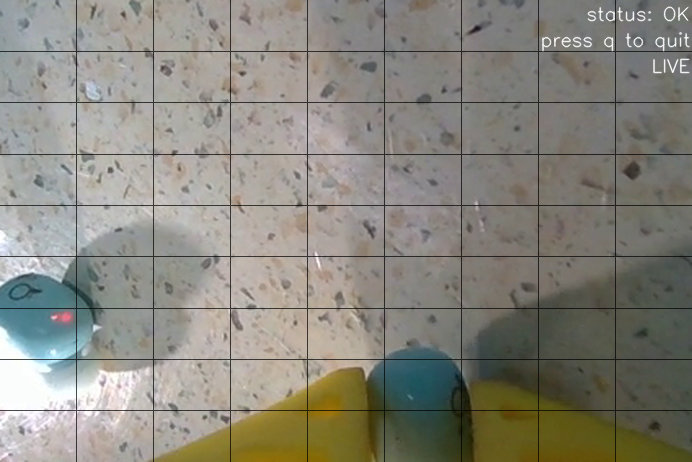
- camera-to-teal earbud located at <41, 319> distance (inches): 5
